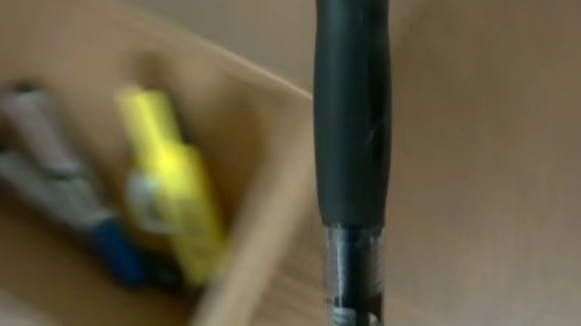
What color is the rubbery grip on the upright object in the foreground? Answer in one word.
Black
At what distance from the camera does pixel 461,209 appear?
28.7 cm
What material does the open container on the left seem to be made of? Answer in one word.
Wood
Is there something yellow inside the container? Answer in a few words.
Yes, there is.
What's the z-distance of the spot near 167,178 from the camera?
30.4 cm
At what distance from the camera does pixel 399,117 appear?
29.6 cm
